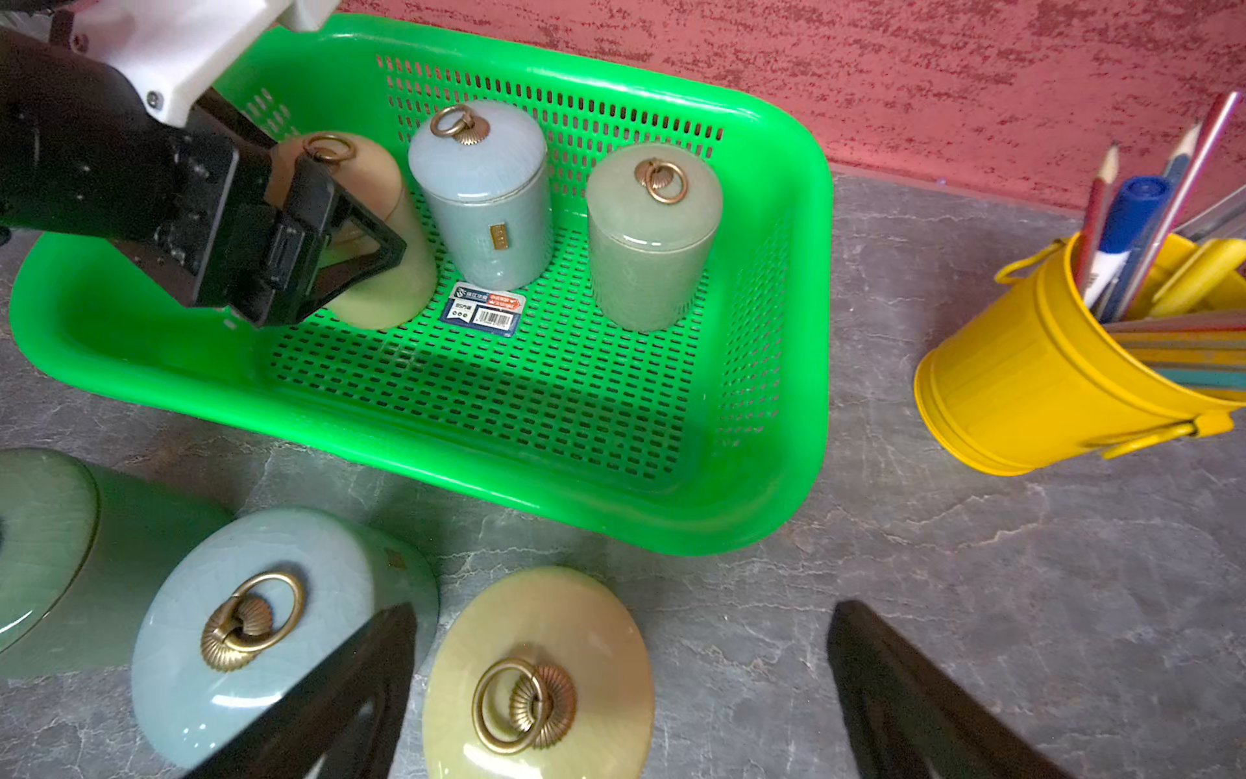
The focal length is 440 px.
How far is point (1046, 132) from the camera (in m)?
0.373
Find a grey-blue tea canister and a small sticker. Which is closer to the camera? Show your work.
Grey-blue tea canister: pixel (477, 150), depth: about 24.8 cm
Small sticker: pixel (477, 309), depth: about 31.4 cm
Comparison: 24.8 < 31.4
Closer: grey-blue tea canister
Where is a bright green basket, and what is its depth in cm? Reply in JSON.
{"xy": [655, 439], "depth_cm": 28.0}
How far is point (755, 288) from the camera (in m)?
0.274
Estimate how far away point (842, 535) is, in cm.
26.5
